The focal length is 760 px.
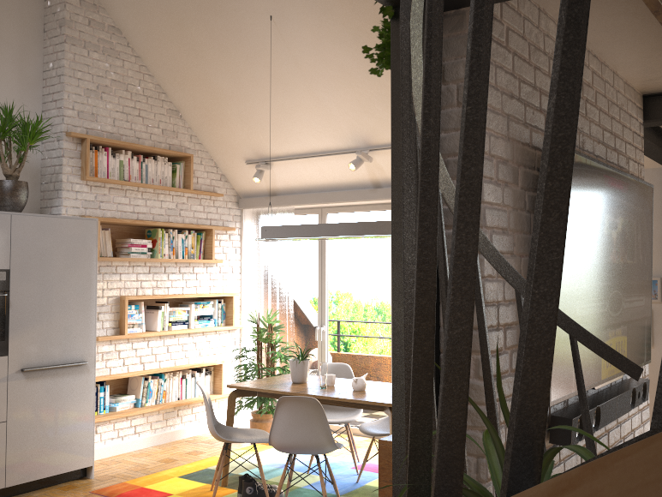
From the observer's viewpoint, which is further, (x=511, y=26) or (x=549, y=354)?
(x=511, y=26)

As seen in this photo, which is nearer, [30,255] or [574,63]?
[574,63]

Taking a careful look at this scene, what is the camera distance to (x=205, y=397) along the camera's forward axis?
5.13 meters

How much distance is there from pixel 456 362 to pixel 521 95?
156cm

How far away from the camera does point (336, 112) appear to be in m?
6.54

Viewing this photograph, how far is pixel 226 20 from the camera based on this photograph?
6.18 m

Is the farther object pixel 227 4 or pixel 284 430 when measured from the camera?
pixel 227 4

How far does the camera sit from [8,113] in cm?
552

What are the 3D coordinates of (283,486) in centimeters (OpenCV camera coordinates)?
(-35, 174, 558)

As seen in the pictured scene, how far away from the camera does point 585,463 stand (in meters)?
0.81

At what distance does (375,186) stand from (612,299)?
4.22 metres

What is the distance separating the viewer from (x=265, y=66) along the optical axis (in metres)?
6.42

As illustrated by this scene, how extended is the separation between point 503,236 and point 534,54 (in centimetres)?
69

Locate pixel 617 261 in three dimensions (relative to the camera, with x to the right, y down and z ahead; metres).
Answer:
(1.15, 0.05, 3.07)

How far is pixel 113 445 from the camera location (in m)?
6.55

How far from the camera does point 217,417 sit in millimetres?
7698

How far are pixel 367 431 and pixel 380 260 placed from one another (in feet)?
7.21

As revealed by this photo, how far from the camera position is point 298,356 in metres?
5.70

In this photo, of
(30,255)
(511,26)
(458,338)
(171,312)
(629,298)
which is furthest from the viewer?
(171,312)

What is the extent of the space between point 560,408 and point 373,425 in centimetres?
316

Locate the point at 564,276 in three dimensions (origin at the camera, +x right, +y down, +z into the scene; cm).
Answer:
(77, 9, 251)

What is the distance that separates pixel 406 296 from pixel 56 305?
4629mm

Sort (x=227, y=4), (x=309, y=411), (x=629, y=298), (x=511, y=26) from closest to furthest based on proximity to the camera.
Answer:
(x=511, y=26) → (x=629, y=298) → (x=309, y=411) → (x=227, y=4)
